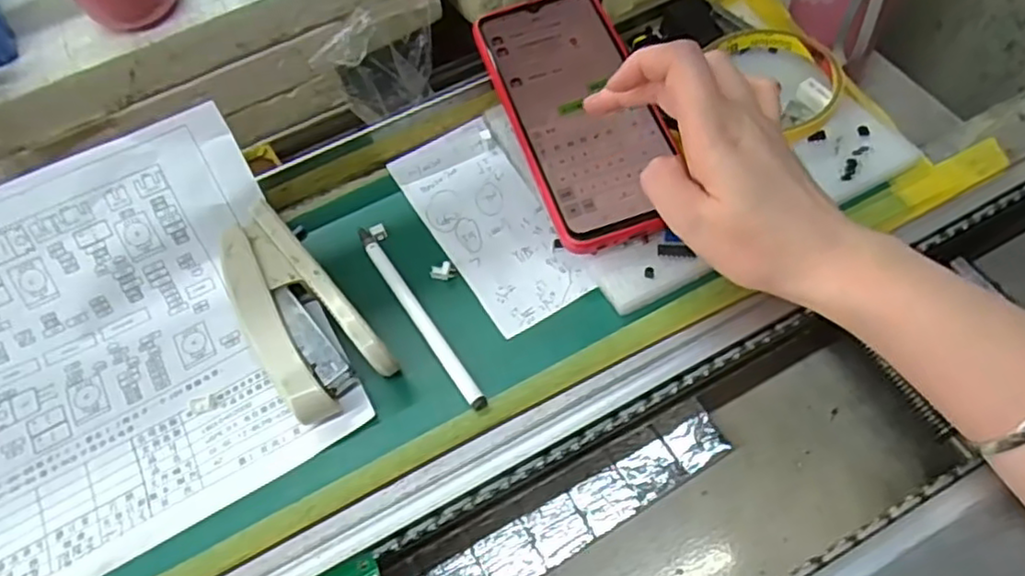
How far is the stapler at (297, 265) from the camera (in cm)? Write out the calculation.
Edge pixels: (257, 200), (385, 377)
Real size parallel to the image plane ≈ 10.9 cm
Apparent size = √((385 − 257)² + (377 − 200)²) = 218 px
Focal length ≈ 670 px
Distance from the camera = focal length × real size ÷ apparent size = 670 × 10.9 ÷ 218 = 33.5 cm
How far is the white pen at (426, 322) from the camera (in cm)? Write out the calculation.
Edge pixels: (360, 230), (482, 408)
Real size parallel to the image plane ≈ 11.0 cm
Apparent size = √((482 − 360)² + (408 − 230)²) = 216 px
Distance from the camera = focal length × real size ÷ apparent size = 670 × 11.0 ÷ 216 = 34.1 cm
